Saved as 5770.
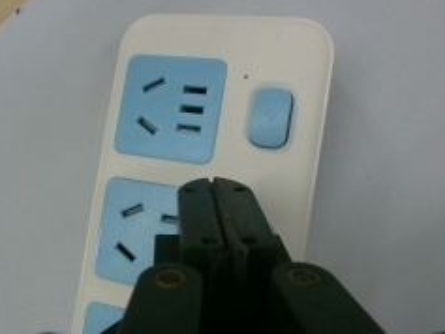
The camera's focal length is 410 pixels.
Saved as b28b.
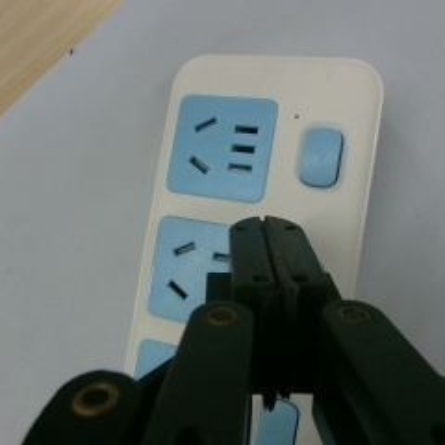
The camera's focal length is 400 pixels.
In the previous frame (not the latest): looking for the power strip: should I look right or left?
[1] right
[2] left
1
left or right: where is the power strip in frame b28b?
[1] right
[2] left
1
